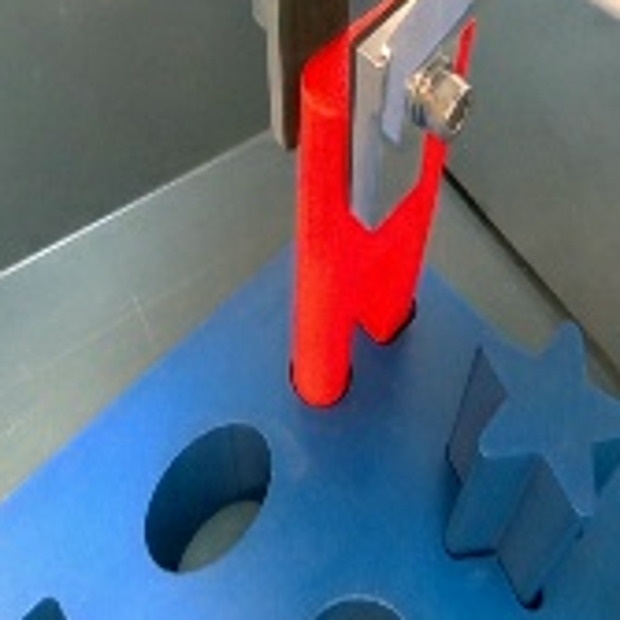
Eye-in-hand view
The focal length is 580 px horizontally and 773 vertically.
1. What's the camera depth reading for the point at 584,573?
18 centimeters
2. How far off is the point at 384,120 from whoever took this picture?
12 centimeters
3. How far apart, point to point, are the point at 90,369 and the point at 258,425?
11 centimeters
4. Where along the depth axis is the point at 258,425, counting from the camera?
21 centimeters
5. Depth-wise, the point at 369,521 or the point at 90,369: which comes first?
the point at 369,521
